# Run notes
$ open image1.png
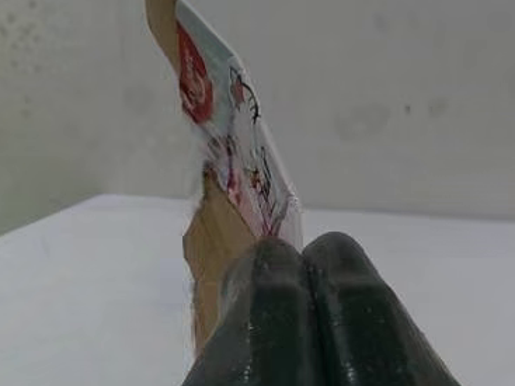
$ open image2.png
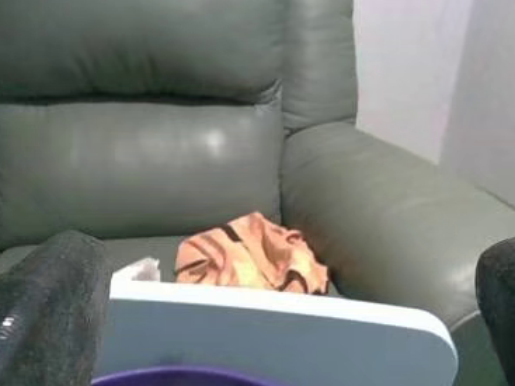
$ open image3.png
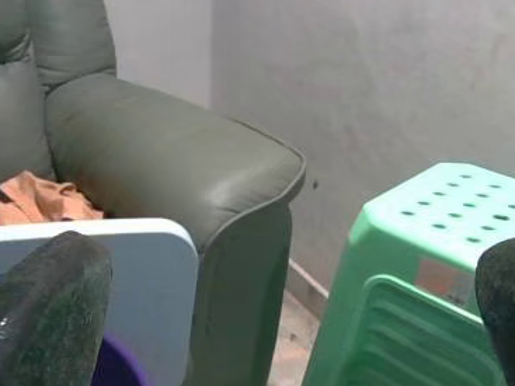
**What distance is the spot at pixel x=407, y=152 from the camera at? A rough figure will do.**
106 cm

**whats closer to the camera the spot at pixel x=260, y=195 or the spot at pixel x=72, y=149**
The spot at pixel x=260, y=195

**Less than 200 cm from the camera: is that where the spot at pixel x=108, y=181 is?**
Yes

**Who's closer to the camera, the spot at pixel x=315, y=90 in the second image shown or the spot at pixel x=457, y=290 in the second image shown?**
The spot at pixel x=457, y=290 in the second image shown

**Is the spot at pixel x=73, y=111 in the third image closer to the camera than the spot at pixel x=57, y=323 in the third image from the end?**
No

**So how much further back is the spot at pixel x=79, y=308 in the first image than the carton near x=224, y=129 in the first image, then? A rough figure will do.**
33 cm

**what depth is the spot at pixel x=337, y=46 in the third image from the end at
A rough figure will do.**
89 cm

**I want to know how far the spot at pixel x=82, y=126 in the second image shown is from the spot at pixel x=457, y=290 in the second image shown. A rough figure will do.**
68 cm

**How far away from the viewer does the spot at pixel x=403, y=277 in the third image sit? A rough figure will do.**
65 cm

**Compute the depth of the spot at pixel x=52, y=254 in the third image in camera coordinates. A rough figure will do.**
9 cm

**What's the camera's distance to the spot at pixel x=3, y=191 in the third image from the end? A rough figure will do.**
97 cm

